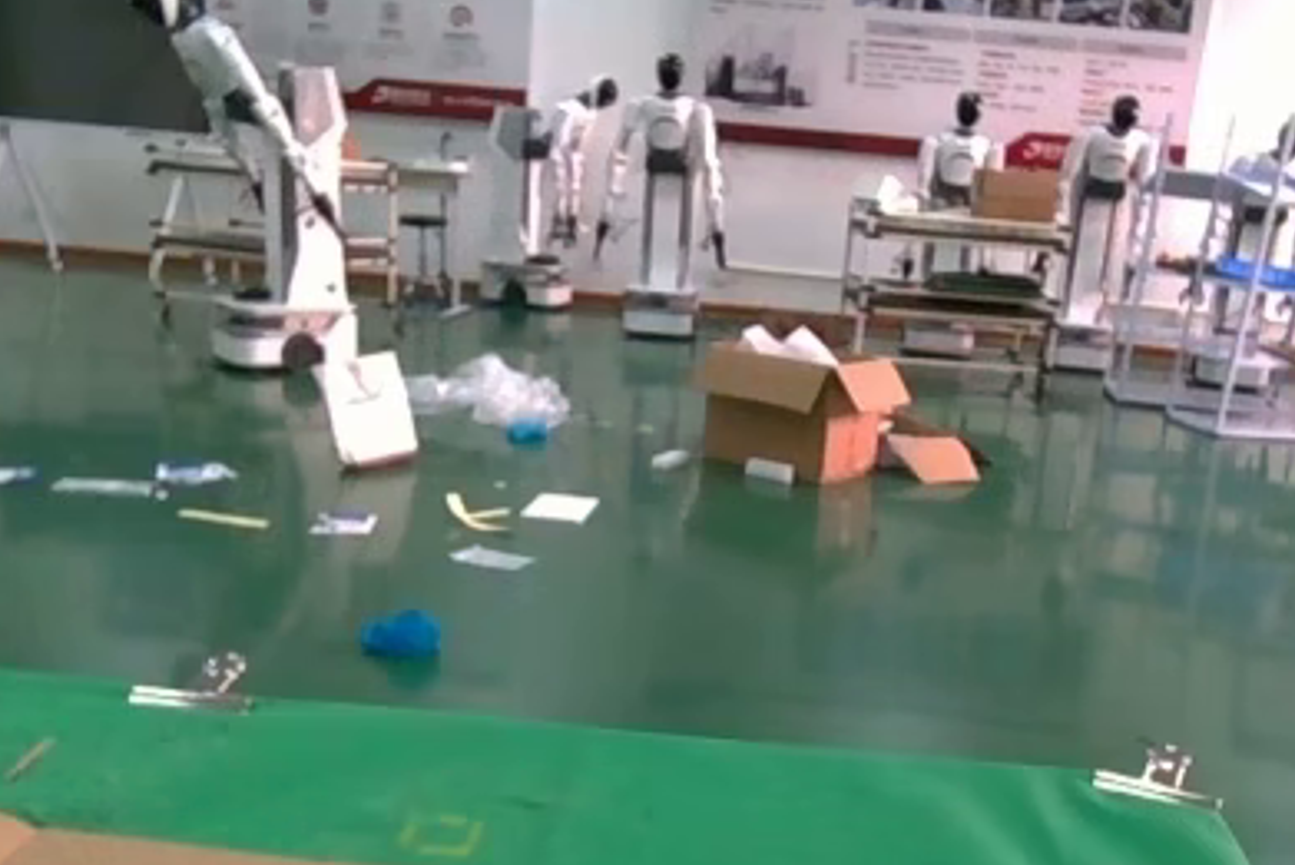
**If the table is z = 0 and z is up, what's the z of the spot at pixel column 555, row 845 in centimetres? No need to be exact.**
0 cm

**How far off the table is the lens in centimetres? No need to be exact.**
34 cm

